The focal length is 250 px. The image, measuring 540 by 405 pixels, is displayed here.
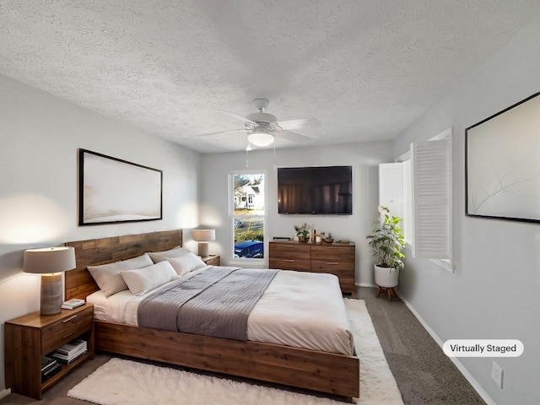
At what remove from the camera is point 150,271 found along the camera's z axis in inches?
117

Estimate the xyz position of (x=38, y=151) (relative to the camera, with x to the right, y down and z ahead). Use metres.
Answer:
(-2.22, -0.49, 2.41)

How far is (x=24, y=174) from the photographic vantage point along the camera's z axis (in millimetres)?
2287

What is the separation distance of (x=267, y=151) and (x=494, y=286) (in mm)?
4052

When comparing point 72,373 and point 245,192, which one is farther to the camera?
point 245,192

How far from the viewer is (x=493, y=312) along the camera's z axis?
6.09 ft

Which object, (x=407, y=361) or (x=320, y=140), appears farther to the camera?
(x=320, y=140)

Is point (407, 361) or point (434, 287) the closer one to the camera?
point (407, 361)

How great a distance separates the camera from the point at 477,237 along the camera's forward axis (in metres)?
2.04

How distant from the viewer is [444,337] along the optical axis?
2.60 meters

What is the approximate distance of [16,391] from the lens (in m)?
2.06

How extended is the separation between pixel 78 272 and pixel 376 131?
14.3 ft

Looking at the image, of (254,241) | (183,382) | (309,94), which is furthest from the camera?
(254,241)

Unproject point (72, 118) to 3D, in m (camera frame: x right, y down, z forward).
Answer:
(-2.15, -0.92, 2.75)

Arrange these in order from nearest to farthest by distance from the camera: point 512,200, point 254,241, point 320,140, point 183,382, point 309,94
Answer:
1. point 512,200
2. point 183,382
3. point 309,94
4. point 320,140
5. point 254,241

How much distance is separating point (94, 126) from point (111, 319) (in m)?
2.20

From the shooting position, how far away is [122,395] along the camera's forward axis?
6.57 ft

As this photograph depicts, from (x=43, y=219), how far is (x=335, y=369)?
9.74ft

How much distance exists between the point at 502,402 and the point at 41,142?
4.35 meters

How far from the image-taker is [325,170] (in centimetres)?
480

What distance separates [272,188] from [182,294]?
294cm

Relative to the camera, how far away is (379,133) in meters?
4.08

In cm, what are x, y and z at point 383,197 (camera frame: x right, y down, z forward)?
(193, -8, 427)
